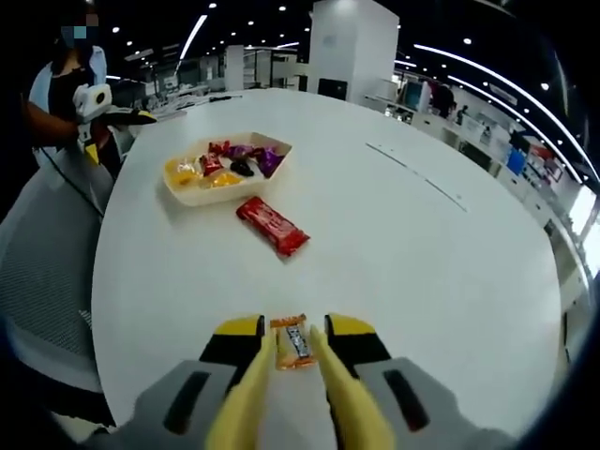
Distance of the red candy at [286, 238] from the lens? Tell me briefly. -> 19.1 cm or so.
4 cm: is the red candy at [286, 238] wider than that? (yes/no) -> no
